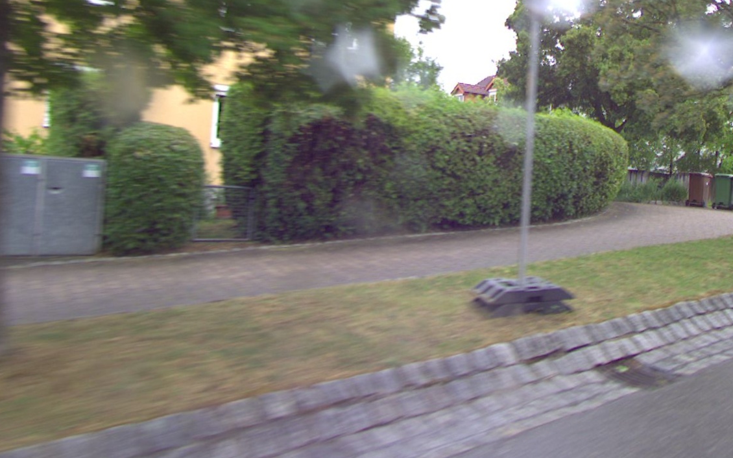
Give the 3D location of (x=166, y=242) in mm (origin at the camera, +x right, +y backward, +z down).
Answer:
(-2677, -9178, 150)

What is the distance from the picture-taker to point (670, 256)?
7570mm

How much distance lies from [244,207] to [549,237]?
5080 millimetres

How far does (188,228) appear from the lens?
9277mm

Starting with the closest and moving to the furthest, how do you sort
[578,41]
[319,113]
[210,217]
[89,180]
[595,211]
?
[89,180] < [319,113] < [210,217] < [595,211] < [578,41]

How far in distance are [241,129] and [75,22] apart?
17.2 ft

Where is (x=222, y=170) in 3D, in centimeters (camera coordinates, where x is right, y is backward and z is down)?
(-228, -1068, -93)

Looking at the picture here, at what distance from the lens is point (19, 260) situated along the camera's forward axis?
8.38 meters

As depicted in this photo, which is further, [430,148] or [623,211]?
[623,211]

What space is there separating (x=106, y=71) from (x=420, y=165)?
5759mm

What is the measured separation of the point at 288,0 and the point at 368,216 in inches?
269

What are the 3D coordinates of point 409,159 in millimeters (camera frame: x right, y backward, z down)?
(716, -10450, -1094)

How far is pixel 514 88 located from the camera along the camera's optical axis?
75.5 feet

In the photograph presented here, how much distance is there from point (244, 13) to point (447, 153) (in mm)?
8048

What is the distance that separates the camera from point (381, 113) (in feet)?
33.3

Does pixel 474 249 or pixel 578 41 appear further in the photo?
pixel 578 41

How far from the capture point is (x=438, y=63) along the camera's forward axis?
13974 millimetres

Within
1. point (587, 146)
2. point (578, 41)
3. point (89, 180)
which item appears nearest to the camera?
point (89, 180)

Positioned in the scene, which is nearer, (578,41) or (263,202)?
(263,202)

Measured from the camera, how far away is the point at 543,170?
12390 millimetres

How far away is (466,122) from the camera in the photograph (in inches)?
438

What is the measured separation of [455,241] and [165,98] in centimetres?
840

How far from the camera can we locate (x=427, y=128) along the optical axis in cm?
1060
